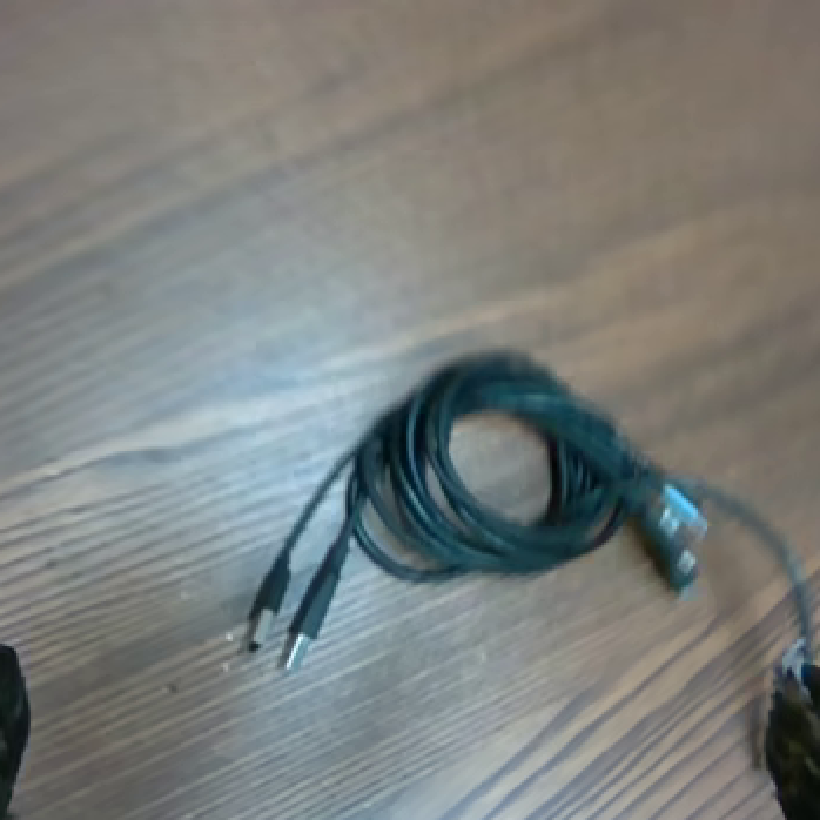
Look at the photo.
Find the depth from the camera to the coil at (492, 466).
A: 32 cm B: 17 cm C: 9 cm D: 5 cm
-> A
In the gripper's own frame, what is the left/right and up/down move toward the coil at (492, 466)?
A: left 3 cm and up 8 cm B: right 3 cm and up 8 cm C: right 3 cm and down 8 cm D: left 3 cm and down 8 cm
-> C
